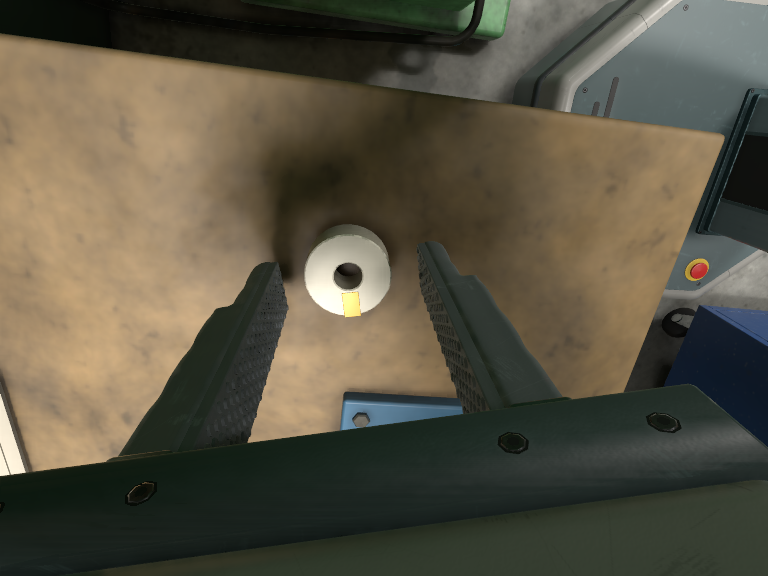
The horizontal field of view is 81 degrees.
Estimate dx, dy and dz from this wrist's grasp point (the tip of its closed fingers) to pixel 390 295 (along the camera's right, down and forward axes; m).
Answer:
(0.018, 0.009, 0.028)

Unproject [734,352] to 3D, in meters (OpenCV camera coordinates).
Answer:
(0.766, 0.141, 0.984)

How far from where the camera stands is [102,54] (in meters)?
0.184

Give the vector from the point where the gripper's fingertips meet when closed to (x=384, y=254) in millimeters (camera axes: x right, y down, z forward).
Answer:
(15, -10, 0)

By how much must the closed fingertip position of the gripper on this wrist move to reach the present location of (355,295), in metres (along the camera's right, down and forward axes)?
(0.001, 0.009, 0.007)

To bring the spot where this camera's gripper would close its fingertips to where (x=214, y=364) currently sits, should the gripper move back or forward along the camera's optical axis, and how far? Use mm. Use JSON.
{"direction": "back", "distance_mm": 84}

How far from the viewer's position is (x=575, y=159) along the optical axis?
0.704 feet

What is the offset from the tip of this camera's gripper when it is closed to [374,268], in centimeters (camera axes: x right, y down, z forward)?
(1.1, -0.4, 0.2)

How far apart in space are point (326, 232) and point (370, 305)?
41mm

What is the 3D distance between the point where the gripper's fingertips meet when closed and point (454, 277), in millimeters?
62

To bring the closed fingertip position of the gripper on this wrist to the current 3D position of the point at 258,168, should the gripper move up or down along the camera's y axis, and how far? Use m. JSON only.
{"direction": "up", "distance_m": 0.049}

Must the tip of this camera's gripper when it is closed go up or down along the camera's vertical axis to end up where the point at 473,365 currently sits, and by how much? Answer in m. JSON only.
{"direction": "down", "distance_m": 0.024}

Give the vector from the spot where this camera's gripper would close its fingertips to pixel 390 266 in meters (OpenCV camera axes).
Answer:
(0.018, -0.005, 0.003)

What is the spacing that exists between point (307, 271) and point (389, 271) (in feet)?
0.125

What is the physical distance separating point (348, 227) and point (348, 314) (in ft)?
0.137

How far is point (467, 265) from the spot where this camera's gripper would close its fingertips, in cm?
6.3

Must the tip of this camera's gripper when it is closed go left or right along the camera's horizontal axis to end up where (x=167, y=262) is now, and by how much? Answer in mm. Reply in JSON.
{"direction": "left", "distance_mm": 91}

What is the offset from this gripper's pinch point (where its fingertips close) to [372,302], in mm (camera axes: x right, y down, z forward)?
(9, 12, 9)

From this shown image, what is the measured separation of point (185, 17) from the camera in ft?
2.864

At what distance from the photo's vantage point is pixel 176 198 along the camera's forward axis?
0.209 meters
